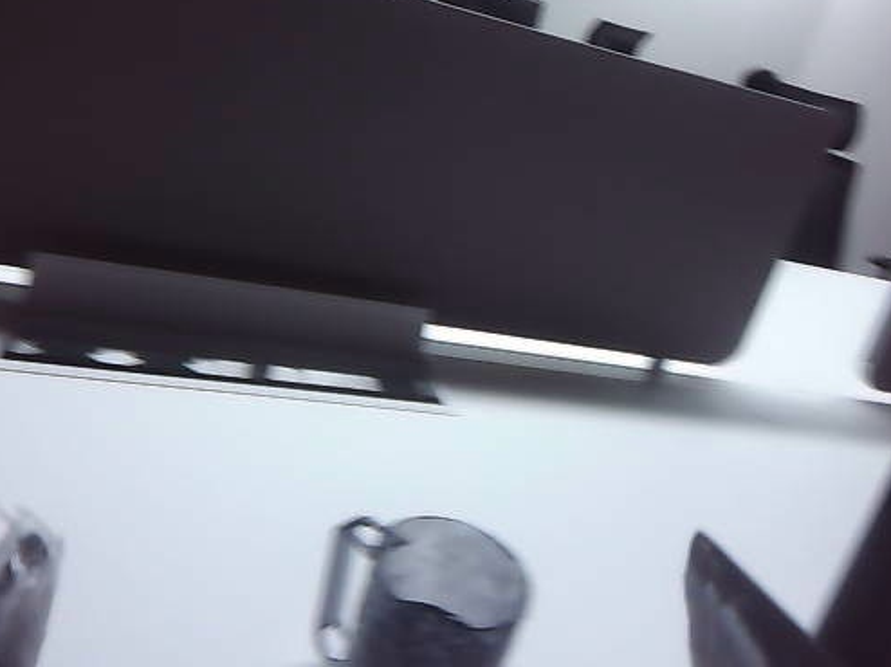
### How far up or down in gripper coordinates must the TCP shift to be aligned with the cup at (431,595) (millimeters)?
248 mm down

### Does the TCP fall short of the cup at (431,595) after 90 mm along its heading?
yes

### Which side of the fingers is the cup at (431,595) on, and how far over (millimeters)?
4 mm right

